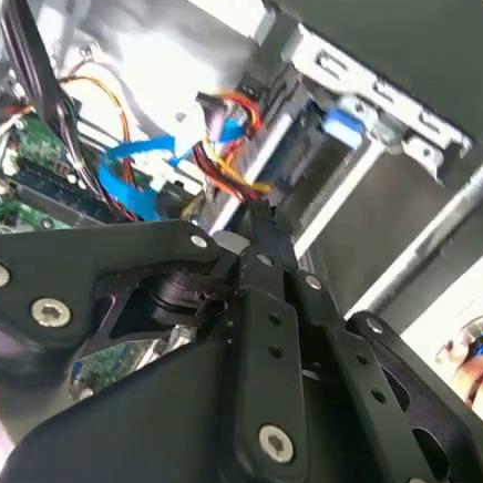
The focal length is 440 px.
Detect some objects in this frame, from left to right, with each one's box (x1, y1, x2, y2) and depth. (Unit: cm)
- green circuit board: [16, 115, 71, 176]; 33.5 cm
- green circuit board: [74, 340, 153, 393]; 46.4 cm
- blue flat cable: [97, 124, 245, 220]; 17.3 cm
- red yellow wire: [220, 92, 263, 131]; 24.1 cm

